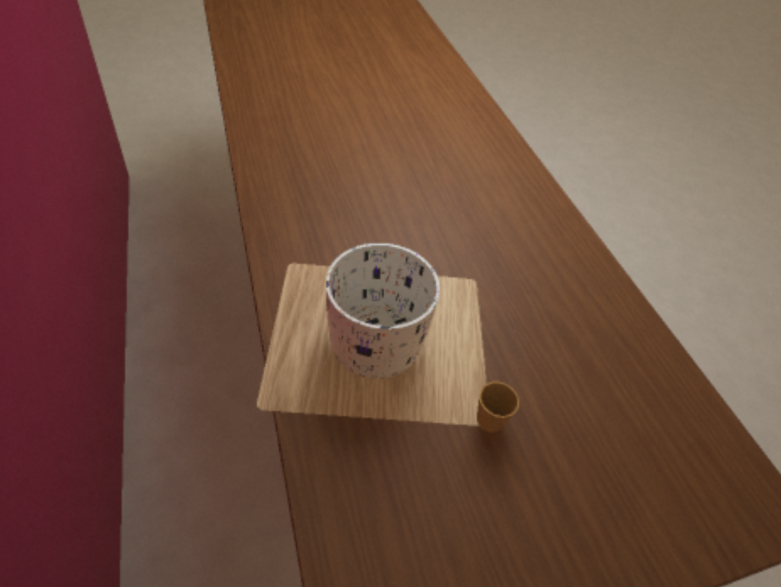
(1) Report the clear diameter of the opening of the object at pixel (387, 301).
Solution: 15.1cm
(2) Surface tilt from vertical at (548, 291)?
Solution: 90 deg
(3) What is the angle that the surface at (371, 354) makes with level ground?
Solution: 86 deg
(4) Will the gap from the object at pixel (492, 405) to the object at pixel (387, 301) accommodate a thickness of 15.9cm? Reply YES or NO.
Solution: NO
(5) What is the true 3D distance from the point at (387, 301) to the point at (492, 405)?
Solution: 23.4cm
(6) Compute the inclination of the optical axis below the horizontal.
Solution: 49 deg
